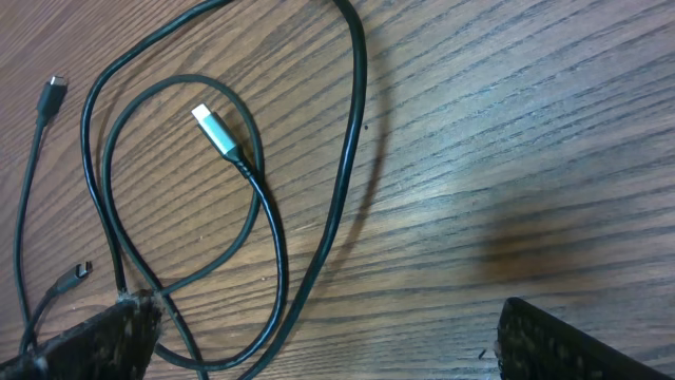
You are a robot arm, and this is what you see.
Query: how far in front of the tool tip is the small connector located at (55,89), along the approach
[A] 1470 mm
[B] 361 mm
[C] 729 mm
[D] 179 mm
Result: [D] 179 mm
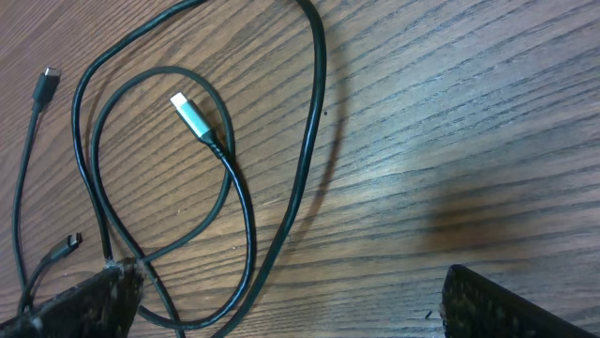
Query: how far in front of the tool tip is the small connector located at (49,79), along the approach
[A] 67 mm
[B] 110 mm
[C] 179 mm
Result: [C] 179 mm
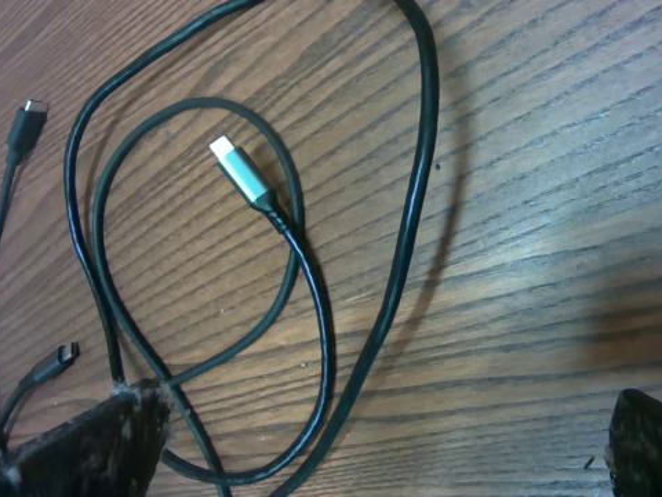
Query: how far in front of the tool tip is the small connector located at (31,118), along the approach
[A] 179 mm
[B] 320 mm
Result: [A] 179 mm
